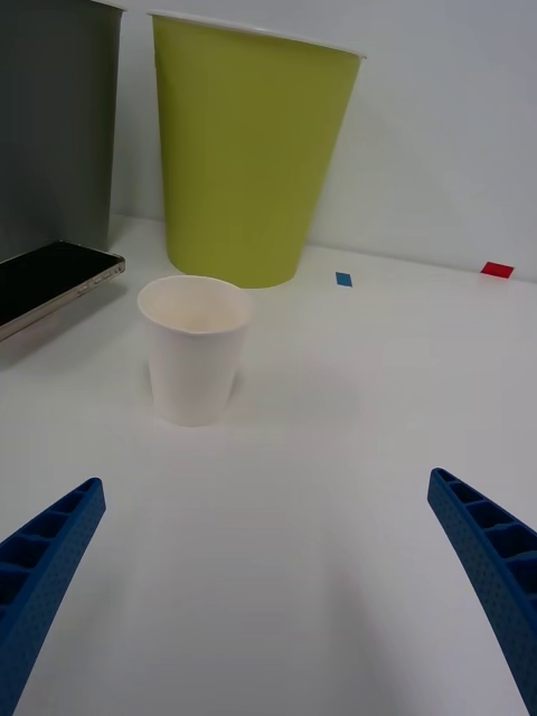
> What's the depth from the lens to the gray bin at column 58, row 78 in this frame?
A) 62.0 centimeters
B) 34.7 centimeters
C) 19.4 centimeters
B
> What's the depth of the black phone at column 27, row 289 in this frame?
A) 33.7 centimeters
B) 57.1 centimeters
A
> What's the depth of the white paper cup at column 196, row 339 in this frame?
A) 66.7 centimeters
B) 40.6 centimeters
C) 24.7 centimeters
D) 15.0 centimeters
C
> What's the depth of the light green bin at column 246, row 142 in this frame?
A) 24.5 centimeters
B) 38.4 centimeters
B
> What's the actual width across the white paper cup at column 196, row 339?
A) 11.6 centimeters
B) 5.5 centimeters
B
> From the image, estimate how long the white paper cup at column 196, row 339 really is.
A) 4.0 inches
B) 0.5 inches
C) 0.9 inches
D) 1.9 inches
A
